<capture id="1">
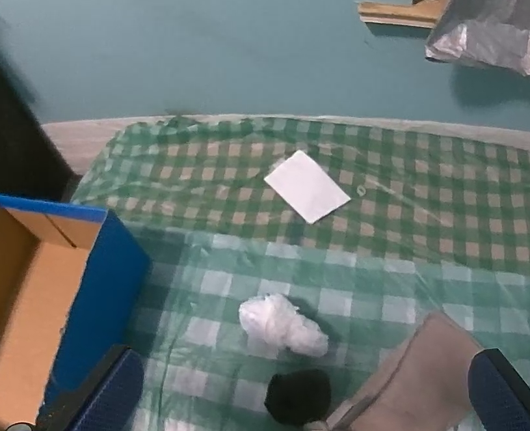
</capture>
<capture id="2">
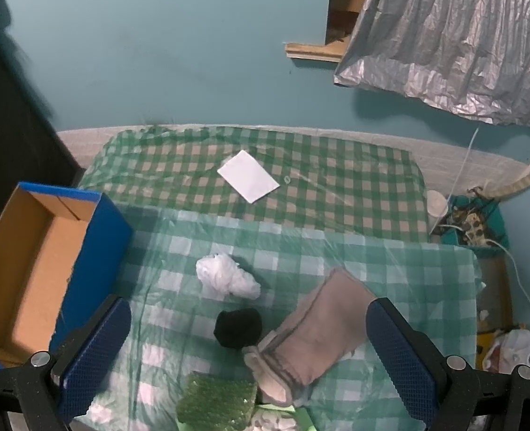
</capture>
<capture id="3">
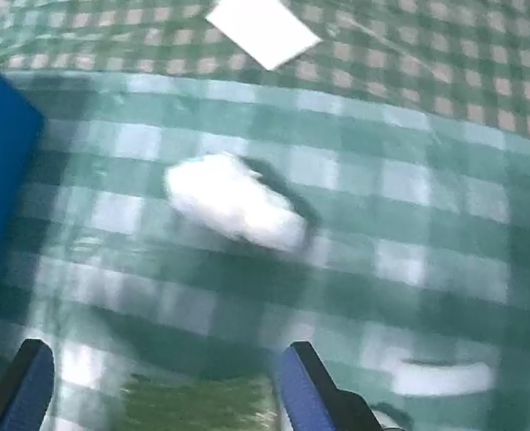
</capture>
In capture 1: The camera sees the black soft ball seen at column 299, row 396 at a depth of 334 mm.
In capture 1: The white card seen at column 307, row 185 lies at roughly 929 mm from the camera.
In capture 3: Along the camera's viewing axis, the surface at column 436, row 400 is 281 mm out.
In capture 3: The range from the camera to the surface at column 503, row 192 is 319 mm.
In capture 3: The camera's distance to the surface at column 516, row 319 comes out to 292 mm.
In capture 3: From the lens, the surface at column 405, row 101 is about 721 mm away.
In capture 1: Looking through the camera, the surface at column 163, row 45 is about 882 mm away.
